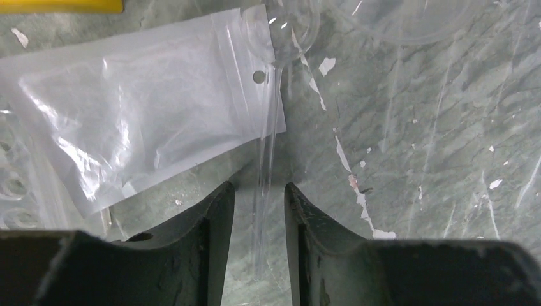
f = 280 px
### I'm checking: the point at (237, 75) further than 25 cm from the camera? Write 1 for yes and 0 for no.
0

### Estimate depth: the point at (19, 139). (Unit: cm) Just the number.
12.6

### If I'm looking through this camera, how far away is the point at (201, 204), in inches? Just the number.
4.2

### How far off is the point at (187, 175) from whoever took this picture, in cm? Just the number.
14.6

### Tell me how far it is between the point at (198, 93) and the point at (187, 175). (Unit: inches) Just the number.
1.9

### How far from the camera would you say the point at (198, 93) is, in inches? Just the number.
4.7

